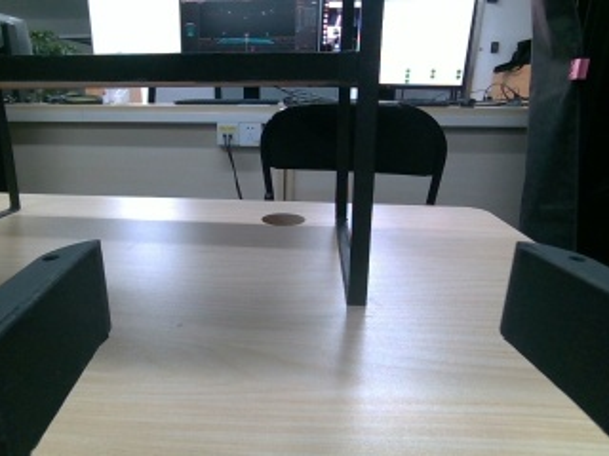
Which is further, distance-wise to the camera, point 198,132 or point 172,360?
point 198,132

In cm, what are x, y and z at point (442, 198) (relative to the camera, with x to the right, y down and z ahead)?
(46.8, -10.1, 146.9)

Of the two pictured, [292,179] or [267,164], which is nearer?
[267,164]

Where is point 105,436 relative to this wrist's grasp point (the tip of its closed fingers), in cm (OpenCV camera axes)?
(-8.1, 8.1, 5.2)

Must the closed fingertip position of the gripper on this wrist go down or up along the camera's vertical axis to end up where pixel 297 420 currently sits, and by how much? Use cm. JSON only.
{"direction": "down", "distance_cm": 7.9}

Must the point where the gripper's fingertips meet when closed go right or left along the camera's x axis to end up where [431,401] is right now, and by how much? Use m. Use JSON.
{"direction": "right", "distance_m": 0.061}

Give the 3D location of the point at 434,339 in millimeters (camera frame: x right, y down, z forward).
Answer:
(77, 67, 257)

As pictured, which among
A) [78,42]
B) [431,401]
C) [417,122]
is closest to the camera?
[431,401]

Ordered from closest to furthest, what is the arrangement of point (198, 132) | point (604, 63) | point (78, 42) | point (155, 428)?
point (155, 428) → point (604, 63) → point (198, 132) → point (78, 42)

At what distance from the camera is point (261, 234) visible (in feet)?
1.427

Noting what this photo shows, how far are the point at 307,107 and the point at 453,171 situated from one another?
735mm

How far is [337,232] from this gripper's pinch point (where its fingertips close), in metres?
0.332

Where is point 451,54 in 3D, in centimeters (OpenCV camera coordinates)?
(58.2, -69.5, 170.4)

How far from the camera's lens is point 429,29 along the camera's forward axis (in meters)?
1.686

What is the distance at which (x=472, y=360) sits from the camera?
9.34 inches

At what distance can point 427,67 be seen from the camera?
172.8cm

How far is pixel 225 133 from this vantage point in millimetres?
1390

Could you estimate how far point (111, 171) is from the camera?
1.439 meters

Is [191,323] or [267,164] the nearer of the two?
[191,323]

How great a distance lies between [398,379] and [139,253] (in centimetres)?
25.0

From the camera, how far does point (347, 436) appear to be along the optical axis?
17.7 cm

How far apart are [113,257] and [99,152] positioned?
124.6 cm

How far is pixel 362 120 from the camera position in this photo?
25.0 cm

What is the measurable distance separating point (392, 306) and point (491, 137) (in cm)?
128.2

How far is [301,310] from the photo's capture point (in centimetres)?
28.3

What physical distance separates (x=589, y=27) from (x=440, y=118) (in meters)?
0.427

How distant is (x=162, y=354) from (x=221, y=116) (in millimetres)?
1249
